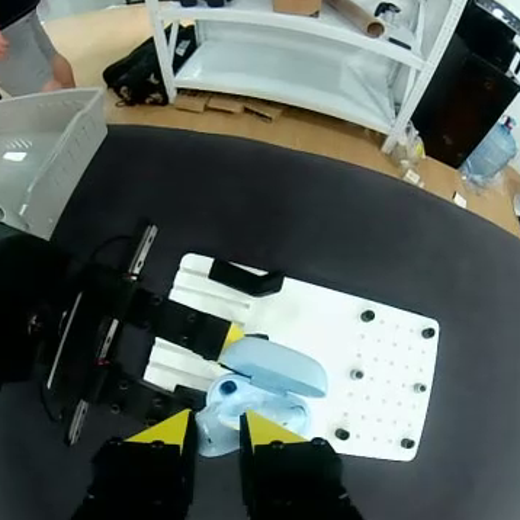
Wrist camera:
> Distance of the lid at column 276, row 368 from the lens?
approximately 4.8 in
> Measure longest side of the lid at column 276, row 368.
approximately 1.8 in
